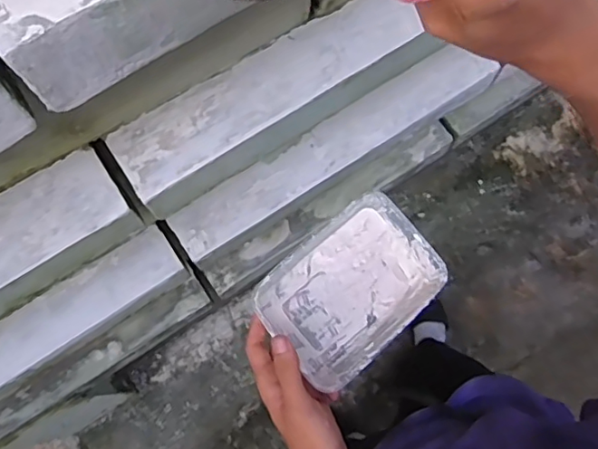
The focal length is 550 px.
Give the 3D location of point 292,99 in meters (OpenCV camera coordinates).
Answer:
(-0.007, -0.136, 0.594)

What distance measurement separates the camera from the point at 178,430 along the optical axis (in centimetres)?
149.9

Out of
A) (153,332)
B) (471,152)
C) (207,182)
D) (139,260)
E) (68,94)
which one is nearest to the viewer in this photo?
(68,94)

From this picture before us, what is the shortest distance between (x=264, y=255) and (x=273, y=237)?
4.4cm

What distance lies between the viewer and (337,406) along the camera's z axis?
4.958 feet

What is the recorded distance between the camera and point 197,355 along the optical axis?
154.5 cm

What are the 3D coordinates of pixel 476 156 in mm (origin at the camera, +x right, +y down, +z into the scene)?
(557, -215, 1722)

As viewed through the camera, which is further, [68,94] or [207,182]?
[207,182]

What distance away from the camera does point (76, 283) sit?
0.825 m

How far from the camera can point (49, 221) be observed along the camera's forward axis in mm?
559

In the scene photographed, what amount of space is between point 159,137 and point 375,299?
283 millimetres

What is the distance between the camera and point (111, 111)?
0.556 meters

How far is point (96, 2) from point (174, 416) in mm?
1387

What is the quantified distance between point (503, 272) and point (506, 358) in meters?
0.252

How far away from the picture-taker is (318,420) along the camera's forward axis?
44.0 centimetres

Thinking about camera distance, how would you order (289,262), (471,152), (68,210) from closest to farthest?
(289,262) < (68,210) < (471,152)

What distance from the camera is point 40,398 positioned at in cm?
103.9

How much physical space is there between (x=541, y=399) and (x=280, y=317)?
1.098ft

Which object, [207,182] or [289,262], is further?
[207,182]

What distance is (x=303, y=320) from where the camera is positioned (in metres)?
0.510

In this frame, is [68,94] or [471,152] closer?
[68,94]

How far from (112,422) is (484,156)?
134.0 centimetres

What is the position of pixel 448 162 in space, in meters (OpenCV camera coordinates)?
(0.473, -0.197, 1.739)
